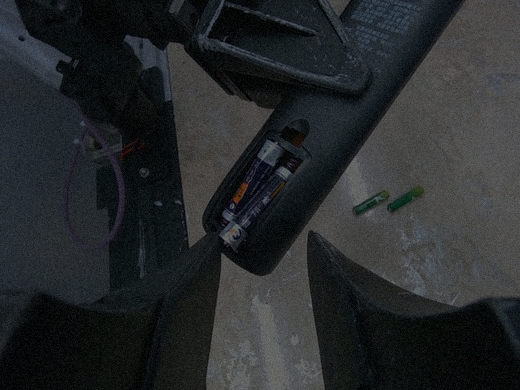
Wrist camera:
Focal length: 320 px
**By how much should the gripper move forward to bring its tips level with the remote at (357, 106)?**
About 3.7 centimeters

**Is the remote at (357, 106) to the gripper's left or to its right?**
Right

